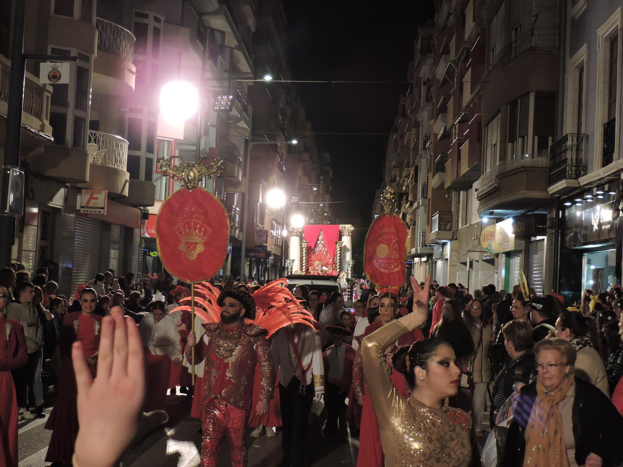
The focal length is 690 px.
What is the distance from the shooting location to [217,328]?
6.39m

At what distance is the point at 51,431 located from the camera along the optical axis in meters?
8.63

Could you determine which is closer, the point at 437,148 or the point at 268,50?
the point at 437,148

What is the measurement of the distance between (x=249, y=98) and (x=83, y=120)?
126 ft

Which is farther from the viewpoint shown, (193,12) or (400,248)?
(193,12)

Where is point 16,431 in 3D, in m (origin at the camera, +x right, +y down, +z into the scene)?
(-2.39, 1.60, 5.55)

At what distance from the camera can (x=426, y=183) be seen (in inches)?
1944

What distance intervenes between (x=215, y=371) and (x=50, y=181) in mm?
13765

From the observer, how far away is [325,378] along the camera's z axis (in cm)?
984

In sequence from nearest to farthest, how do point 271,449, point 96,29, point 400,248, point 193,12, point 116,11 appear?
point 271,449
point 400,248
point 96,29
point 116,11
point 193,12

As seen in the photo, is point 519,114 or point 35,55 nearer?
point 35,55

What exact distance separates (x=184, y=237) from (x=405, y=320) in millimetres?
5091

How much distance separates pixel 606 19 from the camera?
16.4m

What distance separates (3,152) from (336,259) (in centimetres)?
2116

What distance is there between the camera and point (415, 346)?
11.8 ft

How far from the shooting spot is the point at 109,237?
2352 cm

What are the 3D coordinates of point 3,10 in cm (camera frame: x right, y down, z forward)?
(-698, -507, 1556)

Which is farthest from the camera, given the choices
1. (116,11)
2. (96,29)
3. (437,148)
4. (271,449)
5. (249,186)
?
(249,186)

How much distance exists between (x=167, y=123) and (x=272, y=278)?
135 ft

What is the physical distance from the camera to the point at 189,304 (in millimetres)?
9977

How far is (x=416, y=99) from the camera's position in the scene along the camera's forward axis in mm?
57312

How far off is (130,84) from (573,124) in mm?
13580

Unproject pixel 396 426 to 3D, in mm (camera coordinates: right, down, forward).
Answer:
(432, 979, 3490)
